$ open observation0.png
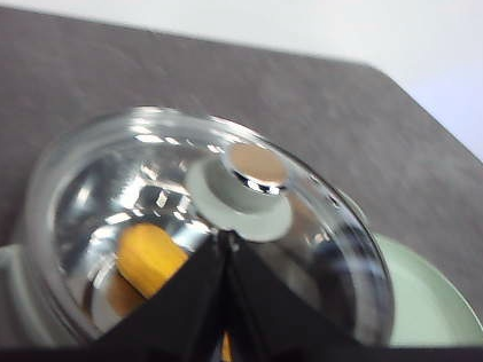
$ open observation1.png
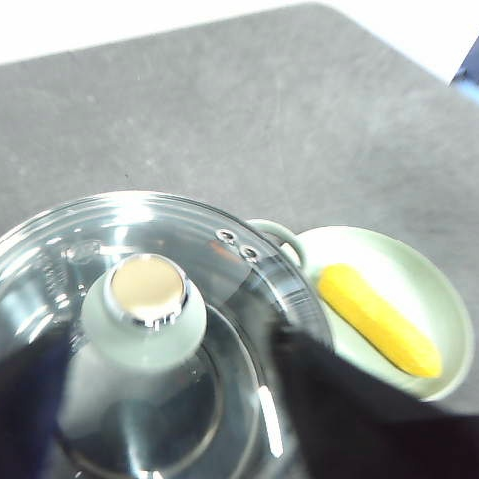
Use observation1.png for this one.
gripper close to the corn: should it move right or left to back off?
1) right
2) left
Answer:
2)
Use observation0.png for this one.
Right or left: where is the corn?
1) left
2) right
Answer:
1)
